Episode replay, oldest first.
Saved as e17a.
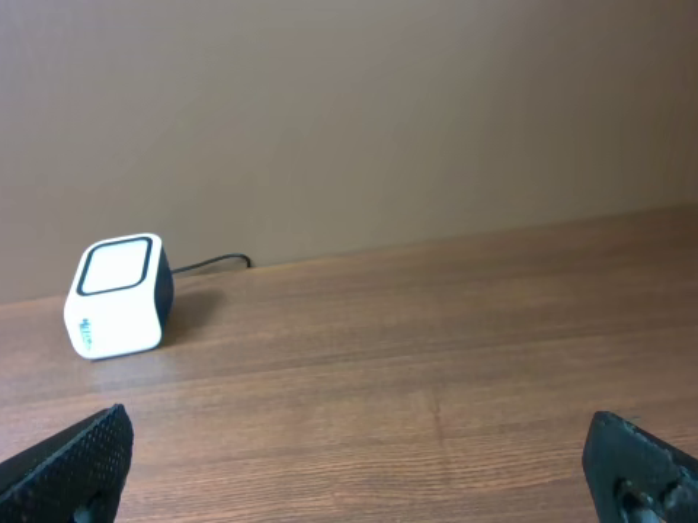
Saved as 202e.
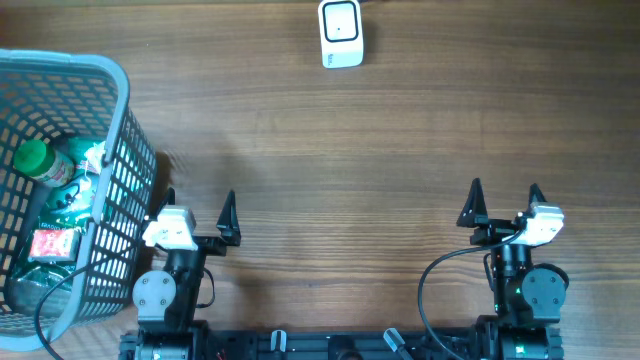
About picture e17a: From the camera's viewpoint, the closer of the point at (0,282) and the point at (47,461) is the point at (47,461).
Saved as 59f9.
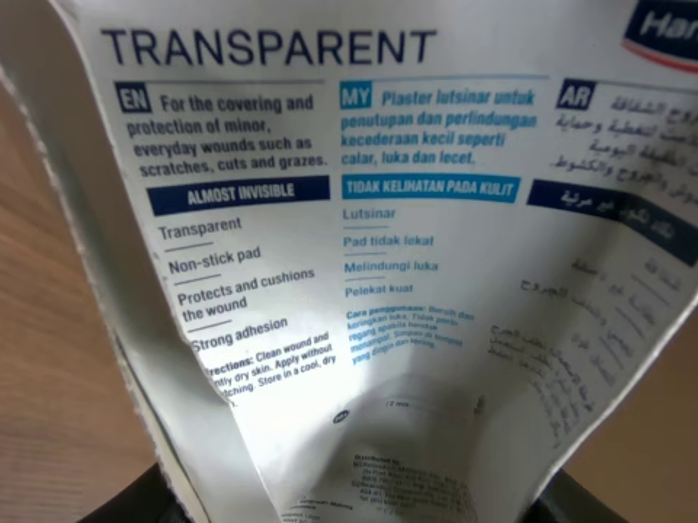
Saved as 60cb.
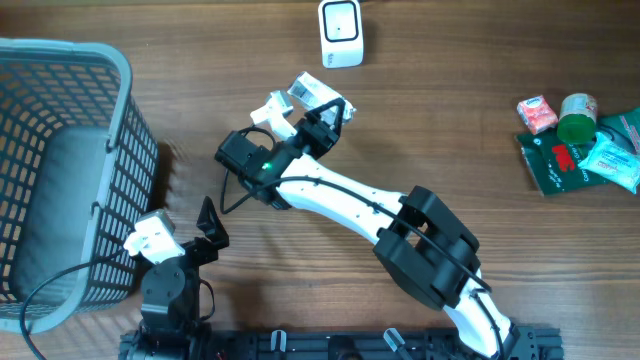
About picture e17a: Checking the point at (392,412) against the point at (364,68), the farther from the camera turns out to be the point at (364,68).
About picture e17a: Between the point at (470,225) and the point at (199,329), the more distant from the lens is the point at (470,225).
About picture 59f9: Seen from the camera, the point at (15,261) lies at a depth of 233 millimeters.
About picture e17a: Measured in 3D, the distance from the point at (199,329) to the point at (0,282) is 330 millimeters.
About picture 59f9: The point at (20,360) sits 223 millimeters from the camera.
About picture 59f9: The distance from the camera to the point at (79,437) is 240 millimeters.
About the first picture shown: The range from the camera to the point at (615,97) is 573 millimeters.
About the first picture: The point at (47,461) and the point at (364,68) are 540 millimeters apart.
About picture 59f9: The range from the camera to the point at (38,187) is 256 millimeters.
